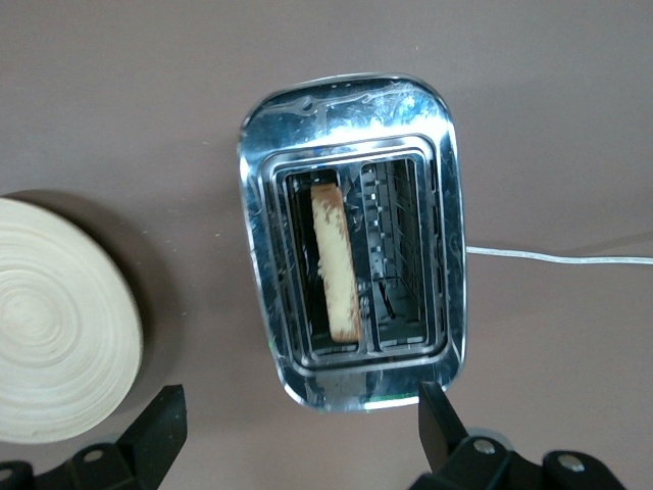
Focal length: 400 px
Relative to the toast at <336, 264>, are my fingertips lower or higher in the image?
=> lower
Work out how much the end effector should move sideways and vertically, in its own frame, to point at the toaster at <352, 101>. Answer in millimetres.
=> right: 27, up: 142
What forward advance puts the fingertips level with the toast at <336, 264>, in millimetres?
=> 89
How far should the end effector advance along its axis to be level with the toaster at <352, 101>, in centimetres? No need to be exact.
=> 11
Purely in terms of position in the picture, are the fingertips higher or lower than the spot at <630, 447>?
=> higher
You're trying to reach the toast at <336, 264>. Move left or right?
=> right
